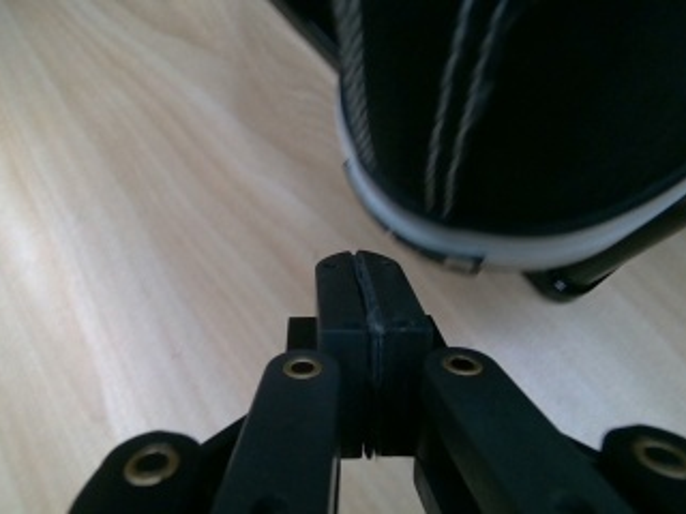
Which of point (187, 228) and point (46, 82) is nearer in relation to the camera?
point (187, 228)

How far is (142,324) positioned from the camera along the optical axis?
0.645 feet

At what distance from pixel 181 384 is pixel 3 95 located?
7.32 inches

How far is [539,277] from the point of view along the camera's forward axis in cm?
20.8

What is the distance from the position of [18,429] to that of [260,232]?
12.8 cm

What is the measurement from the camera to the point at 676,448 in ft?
0.197

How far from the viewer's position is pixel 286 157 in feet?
0.752

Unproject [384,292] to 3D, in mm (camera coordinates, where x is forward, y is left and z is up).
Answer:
(93, -8, -7)

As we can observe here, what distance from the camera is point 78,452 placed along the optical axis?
0.178 m

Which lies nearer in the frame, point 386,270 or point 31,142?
point 386,270

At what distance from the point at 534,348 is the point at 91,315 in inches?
7.53

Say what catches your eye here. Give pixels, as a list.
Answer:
- shoe [556, 106]

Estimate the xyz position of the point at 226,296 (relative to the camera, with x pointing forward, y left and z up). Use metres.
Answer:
(0.203, 0.052, -0.018)

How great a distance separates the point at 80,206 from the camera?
215 millimetres

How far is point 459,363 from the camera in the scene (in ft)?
0.251

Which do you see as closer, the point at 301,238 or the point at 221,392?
the point at 221,392

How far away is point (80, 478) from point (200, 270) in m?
0.094

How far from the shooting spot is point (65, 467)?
0.176 metres
